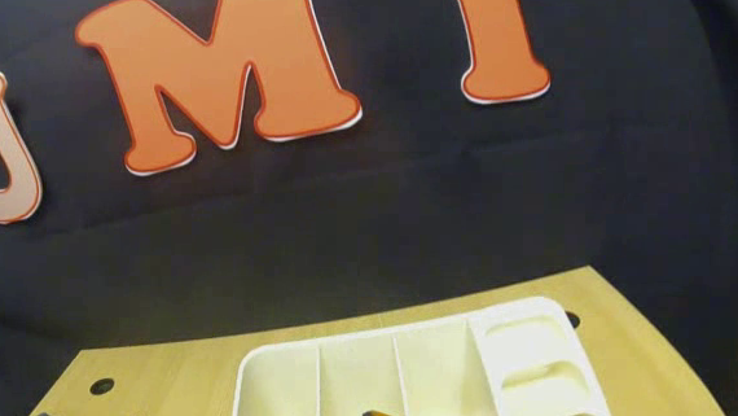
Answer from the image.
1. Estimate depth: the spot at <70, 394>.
It's 603 mm away.
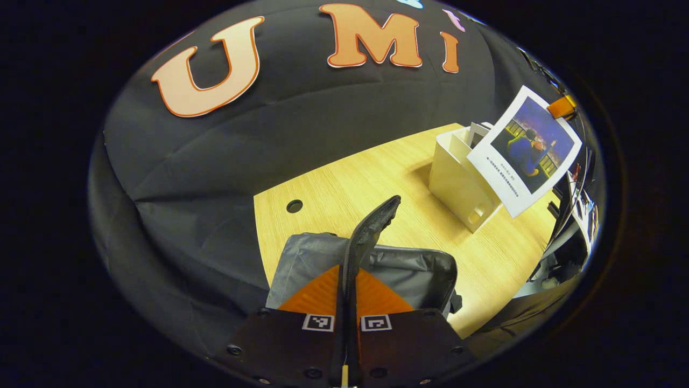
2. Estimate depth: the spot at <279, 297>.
It's 315 mm away.
